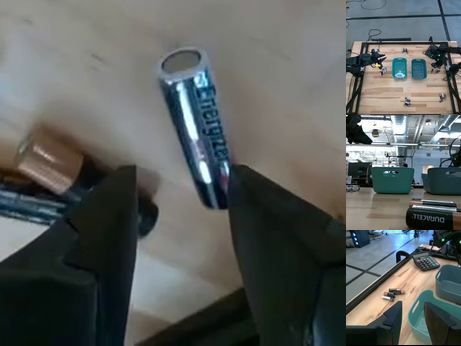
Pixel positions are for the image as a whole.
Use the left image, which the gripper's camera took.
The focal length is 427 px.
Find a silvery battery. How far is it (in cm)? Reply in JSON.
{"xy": [193, 130], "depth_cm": 10.7}
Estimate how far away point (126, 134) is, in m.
0.127
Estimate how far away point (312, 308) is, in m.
0.067
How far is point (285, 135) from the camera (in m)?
0.121
